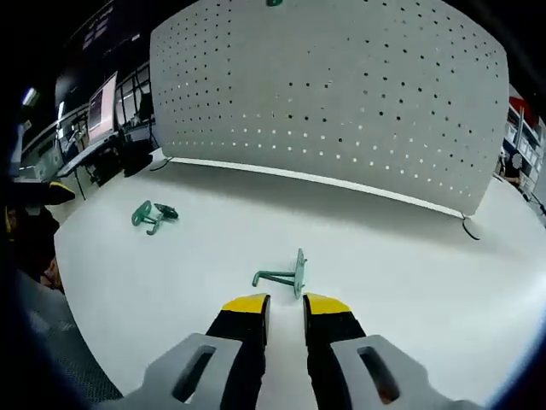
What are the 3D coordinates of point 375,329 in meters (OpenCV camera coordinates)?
(0.074, 0.096, 0.108)

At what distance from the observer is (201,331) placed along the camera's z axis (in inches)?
4.20

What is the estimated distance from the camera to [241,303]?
86mm

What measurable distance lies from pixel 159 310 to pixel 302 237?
0.542ft

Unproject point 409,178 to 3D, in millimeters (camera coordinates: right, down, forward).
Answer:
(193, -49, 226)

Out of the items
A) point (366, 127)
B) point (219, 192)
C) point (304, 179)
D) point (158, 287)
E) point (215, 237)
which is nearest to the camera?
point (158, 287)

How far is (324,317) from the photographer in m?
0.076

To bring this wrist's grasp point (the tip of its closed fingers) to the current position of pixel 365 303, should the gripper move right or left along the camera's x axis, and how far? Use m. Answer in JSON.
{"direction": "right", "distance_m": 0.059}

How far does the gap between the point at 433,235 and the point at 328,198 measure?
0.554ft

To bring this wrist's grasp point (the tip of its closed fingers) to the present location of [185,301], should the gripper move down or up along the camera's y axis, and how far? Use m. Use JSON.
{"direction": "down", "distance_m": 0.025}

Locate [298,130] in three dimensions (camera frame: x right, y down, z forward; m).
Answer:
(0.021, -0.118, 0.248)

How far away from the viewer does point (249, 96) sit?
0.236 meters

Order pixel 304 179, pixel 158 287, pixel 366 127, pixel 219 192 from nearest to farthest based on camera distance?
pixel 158 287 → pixel 366 127 → pixel 219 192 → pixel 304 179

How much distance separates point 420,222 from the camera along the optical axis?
0.685 feet

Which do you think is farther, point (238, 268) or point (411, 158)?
point (411, 158)

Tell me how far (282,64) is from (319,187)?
0.642 feet

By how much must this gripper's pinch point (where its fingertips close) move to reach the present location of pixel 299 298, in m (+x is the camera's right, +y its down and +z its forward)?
(0.002, 0.018, 0.009)

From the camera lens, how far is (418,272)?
14.6 centimetres

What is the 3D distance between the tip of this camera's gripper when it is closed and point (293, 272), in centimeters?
2.8

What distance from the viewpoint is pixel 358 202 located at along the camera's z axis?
0.244 meters

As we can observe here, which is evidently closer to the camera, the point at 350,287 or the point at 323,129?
the point at 350,287

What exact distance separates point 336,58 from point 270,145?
17.1 centimetres

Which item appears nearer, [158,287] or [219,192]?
[158,287]

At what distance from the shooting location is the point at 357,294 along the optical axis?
0.447 feet

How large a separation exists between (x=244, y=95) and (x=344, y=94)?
15.0 centimetres

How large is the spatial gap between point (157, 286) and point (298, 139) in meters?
0.264

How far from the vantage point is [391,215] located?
221 mm
